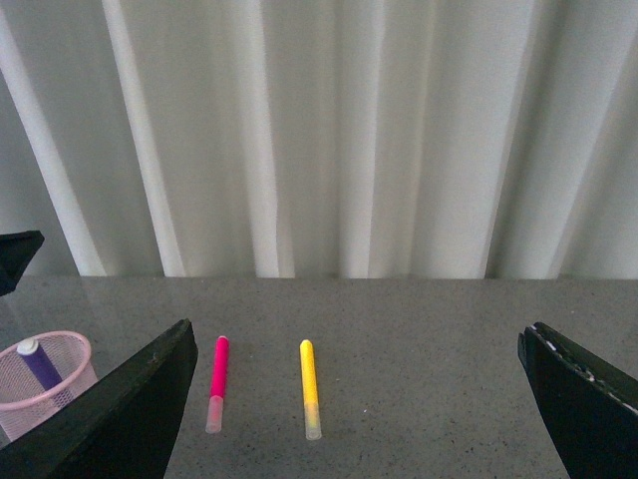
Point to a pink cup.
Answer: (70,349)
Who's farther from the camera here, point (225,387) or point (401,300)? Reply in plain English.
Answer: Point (401,300) lies farther out.
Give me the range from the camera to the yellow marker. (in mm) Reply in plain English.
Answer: Estimated at 434 mm.
